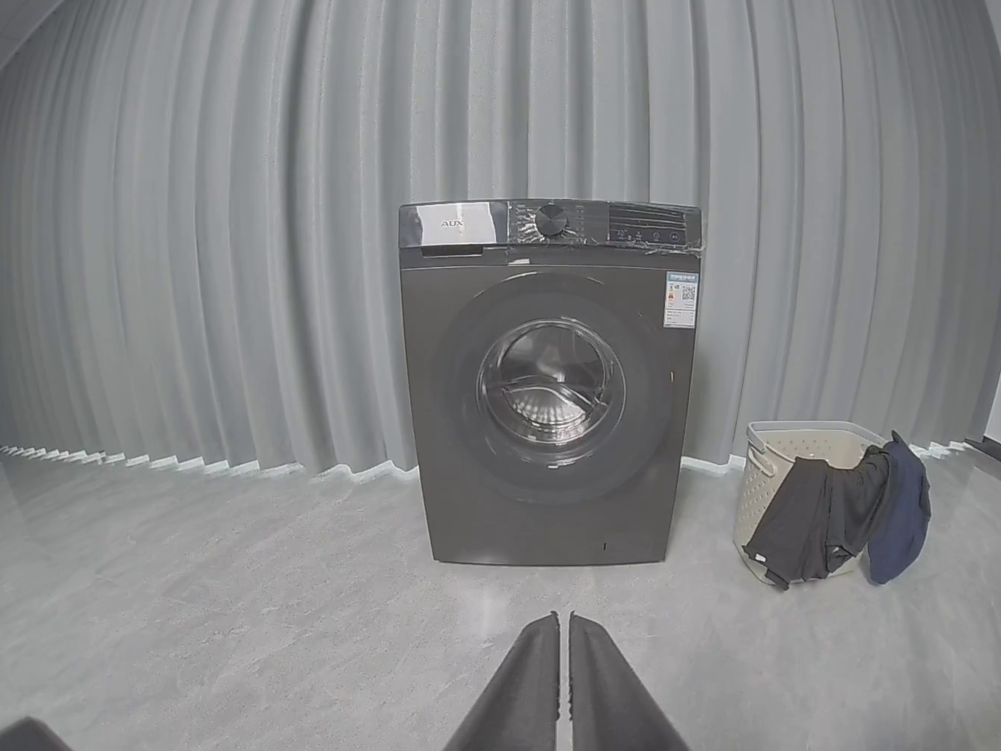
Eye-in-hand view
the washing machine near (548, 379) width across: 58.9 centimetres
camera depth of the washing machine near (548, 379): 80.2 centimetres
